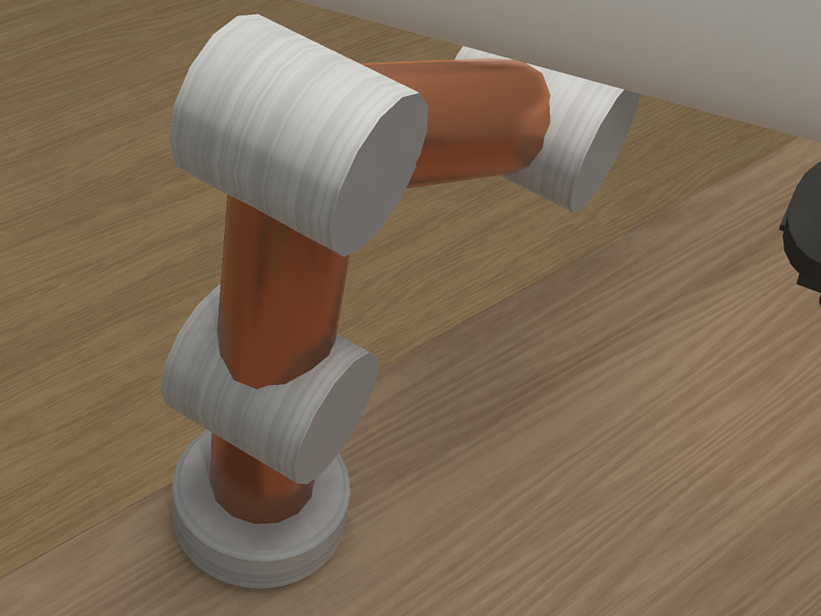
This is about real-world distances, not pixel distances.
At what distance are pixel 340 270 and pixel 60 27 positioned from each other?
1.658 meters

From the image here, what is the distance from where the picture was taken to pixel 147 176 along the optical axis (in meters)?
1.905

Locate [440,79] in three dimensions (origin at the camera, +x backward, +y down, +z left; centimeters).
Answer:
(-58.7, -10.0, -1.3)

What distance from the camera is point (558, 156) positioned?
2.100ft

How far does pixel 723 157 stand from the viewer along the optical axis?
2.105m

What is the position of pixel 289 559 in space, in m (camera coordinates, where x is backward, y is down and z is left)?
(-0.700, 0.131, 0.063)

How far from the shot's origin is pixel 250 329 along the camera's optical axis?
602 mm

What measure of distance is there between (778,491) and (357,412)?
0.944 feet

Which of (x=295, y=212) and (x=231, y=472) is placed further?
(x=231, y=472)

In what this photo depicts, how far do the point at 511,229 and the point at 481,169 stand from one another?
1315 millimetres

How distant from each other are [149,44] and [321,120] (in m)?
1.672

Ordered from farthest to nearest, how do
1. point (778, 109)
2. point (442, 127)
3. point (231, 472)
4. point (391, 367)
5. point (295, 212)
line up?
1. point (391, 367)
2. point (231, 472)
3. point (442, 127)
4. point (295, 212)
5. point (778, 109)

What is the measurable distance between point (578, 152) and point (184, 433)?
1063 millimetres

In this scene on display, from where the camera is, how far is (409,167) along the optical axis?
56.9 cm

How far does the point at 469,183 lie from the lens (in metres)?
1.985

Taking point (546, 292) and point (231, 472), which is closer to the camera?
point (231, 472)

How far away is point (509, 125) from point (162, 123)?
1445 millimetres

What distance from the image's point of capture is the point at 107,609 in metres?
0.700

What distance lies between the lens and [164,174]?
1.914 m

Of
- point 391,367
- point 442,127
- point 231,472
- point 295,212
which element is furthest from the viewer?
point 391,367

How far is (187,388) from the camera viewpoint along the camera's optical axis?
2.103 ft

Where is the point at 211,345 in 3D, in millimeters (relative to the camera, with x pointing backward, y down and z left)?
(-634, 18, 94)
